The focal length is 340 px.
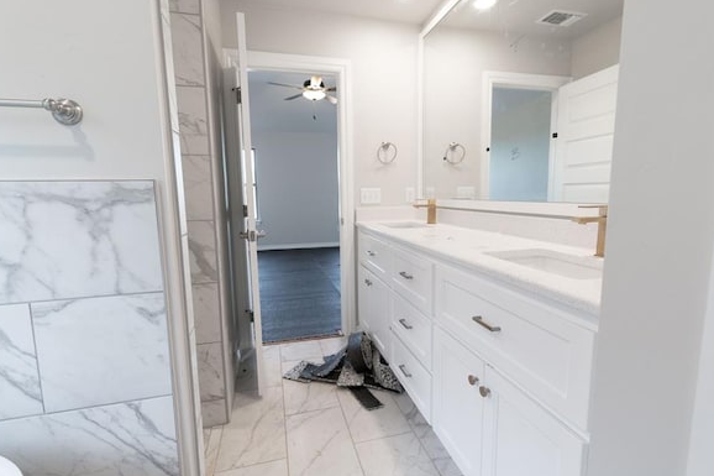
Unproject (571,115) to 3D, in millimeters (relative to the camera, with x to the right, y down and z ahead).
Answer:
(909, -518, 1407)

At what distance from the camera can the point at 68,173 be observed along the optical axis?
73 cm

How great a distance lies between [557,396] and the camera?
2.49 feet

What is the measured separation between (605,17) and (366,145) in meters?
1.56

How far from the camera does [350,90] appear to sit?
2.43 meters

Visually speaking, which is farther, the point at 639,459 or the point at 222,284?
the point at 222,284

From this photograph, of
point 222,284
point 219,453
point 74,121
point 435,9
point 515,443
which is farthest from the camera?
point 435,9

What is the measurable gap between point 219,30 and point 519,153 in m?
1.95

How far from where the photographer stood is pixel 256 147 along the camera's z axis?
253 inches

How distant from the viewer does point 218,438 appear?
158 centimetres

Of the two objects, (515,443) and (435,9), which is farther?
(435,9)

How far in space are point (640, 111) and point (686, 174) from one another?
106 millimetres

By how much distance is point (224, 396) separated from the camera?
1685 mm

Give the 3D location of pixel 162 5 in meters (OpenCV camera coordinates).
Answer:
(-0.45, -0.54, 0.79)

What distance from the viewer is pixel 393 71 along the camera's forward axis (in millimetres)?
2517

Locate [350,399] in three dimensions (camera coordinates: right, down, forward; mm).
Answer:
(-34, 885, 1838)

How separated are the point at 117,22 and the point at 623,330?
1.09 metres

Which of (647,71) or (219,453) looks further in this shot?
(219,453)

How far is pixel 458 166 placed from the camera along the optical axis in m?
2.30

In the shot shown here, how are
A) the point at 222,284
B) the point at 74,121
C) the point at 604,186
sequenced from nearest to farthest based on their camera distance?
the point at 74,121 < the point at 604,186 < the point at 222,284

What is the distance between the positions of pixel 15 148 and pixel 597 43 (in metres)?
1.81

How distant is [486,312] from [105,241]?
1002 millimetres

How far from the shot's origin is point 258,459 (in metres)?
1.45
